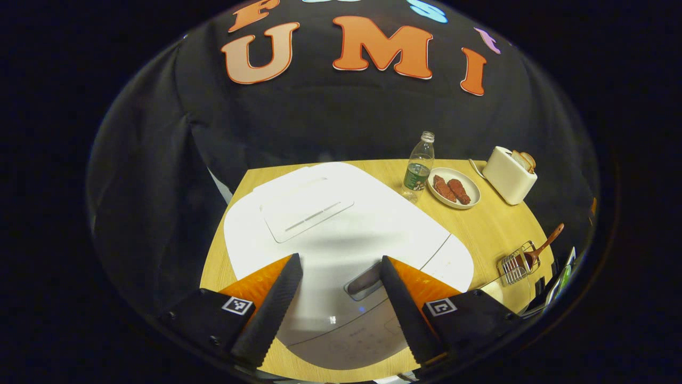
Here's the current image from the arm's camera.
The distance from the surface at (x=321, y=67) to the surface at (x=360, y=216) is 56 centimetres.
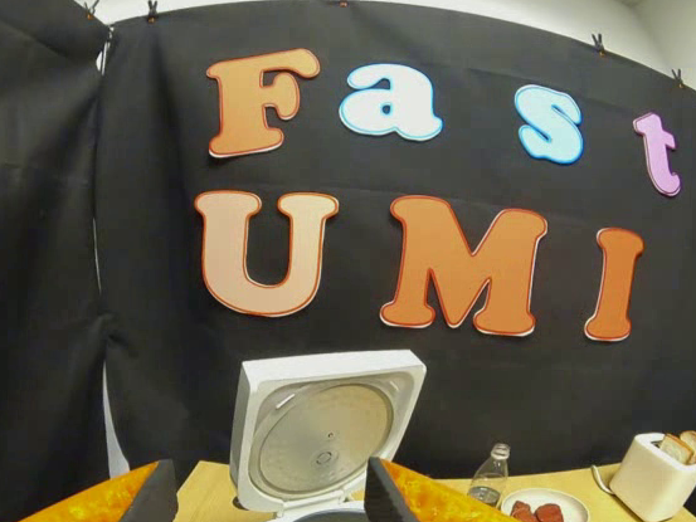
The distance from the surface at (x=336, y=484) to the surface at (x=570, y=487) is 66 centimetres.
